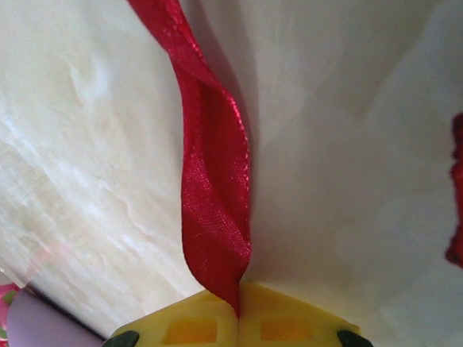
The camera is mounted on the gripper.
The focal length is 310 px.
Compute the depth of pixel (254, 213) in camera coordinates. I'd estimate 69 mm.
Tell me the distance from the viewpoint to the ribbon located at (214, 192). The camera is 66 mm from the ribbon located at (214, 192).
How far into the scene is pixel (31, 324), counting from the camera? Around 296 mm.
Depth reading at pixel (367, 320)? 71 mm, roughly.
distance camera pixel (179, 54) 53 mm or so.
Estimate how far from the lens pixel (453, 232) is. Close to 47 mm.
